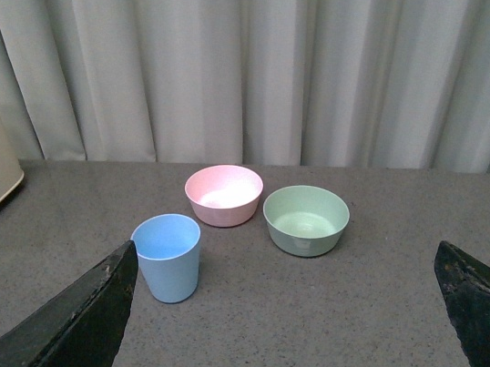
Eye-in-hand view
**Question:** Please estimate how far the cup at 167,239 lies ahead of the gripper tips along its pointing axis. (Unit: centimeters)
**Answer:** Close to 26.6 cm.

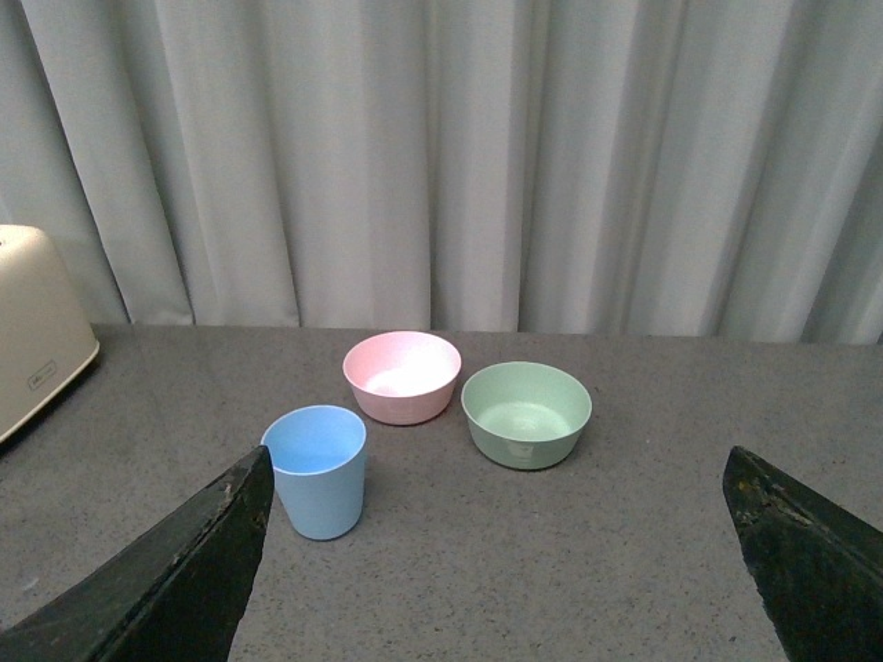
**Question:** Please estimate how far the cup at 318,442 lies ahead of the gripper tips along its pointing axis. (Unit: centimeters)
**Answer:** Close to 26.8 cm.

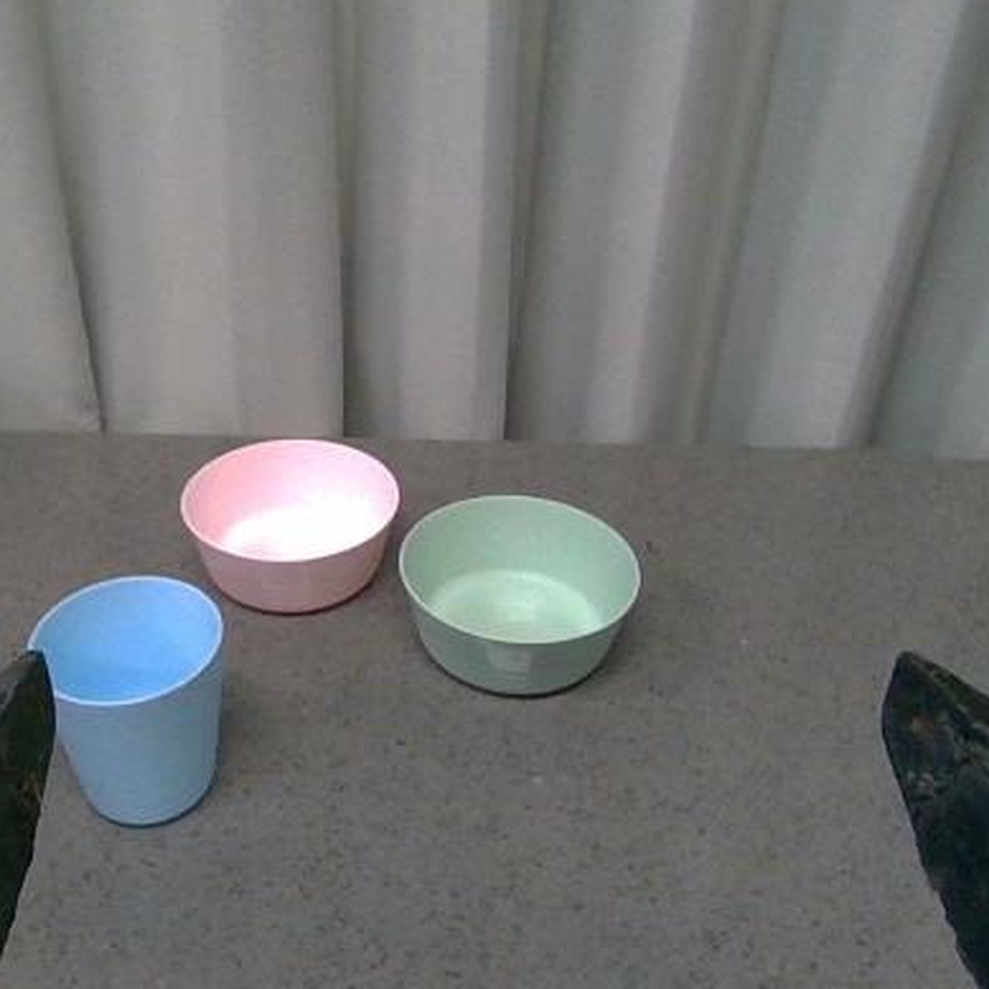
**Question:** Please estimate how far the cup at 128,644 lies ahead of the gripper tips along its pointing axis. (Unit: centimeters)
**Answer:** Close to 26.8 cm.

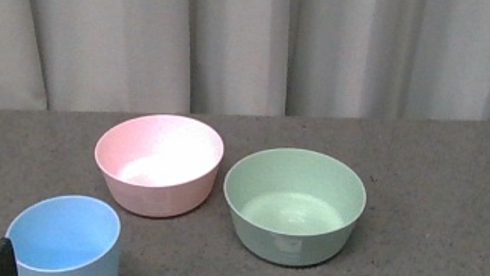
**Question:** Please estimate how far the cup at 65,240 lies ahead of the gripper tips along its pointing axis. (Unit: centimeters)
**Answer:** Close to 26.7 cm.

